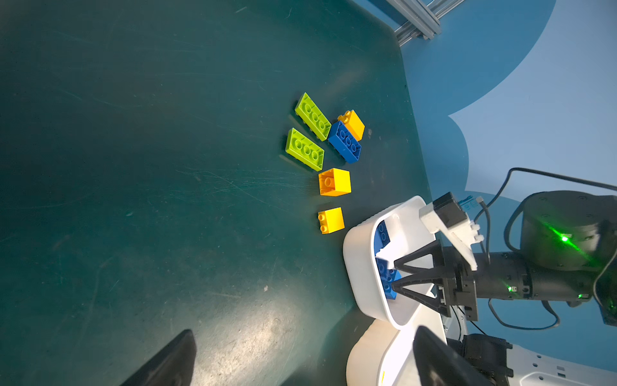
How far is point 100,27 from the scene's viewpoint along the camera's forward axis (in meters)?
0.180

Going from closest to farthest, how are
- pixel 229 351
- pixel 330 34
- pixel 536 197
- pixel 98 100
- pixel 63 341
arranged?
pixel 63 341 < pixel 98 100 < pixel 229 351 < pixel 536 197 < pixel 330 34

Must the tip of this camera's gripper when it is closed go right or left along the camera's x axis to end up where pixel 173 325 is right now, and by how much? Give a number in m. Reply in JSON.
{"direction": "left", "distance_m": 0.115}

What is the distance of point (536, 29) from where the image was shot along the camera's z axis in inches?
19.45

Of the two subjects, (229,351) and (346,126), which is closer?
(229,351)

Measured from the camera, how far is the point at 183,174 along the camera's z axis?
0.209 m

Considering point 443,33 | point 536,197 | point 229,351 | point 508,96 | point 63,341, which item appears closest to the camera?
point 63,341

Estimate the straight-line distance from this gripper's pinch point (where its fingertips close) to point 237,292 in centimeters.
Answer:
15.7

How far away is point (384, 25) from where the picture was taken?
572 mm

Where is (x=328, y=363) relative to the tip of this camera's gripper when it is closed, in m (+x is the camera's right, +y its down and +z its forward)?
(0.034, 0.150, 0.210)

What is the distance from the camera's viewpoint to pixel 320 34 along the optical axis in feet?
1.250

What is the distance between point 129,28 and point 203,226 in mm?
177

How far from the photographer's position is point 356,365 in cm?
31.5

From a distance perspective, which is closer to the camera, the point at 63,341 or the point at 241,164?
the point at 63,341

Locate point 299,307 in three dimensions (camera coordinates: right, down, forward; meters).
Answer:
(-0.007, 0.118, 0.283)

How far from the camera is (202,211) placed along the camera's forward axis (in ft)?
0.711

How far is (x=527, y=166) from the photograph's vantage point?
55.1cm

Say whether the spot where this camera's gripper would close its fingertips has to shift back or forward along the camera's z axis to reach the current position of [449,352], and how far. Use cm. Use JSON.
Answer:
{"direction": "back", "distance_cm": 1.7}

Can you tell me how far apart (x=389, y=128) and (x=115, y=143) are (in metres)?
0.518

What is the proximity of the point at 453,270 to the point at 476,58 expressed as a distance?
1.902 ft

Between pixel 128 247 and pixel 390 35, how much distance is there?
73.8cm

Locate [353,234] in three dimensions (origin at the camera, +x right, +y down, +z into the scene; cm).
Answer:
(7.6, 3.7, 34.1)

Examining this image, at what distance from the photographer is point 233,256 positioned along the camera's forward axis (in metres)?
0.233

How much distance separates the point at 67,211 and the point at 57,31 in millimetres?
127

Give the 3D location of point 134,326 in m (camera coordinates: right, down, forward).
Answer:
(-0.136, 0.086, 0.172)

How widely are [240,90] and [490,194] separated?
0.707 m

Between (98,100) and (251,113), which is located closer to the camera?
(98,100)
